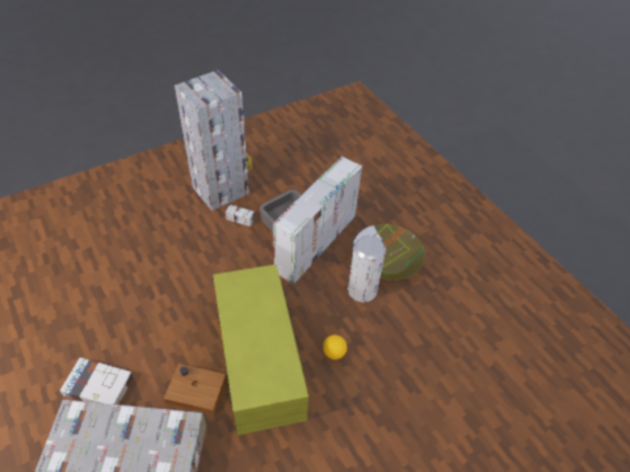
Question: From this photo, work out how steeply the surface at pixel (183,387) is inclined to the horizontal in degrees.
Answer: 0

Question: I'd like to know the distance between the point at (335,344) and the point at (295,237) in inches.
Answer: 7.5

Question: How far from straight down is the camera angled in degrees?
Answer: 41

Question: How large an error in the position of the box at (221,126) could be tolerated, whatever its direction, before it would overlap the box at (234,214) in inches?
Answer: 1.0

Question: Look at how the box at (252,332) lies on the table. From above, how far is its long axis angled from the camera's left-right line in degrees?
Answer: 77

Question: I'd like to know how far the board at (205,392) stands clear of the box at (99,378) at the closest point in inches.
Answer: 2.7

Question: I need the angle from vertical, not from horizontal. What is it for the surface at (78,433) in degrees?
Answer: 90

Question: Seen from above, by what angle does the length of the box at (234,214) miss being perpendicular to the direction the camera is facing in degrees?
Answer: 19

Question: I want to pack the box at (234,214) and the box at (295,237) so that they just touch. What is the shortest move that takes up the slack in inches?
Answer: 4.4

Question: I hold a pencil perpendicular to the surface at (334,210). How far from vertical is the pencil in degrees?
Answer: 90

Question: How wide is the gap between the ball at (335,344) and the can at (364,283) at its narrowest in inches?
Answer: 3.7

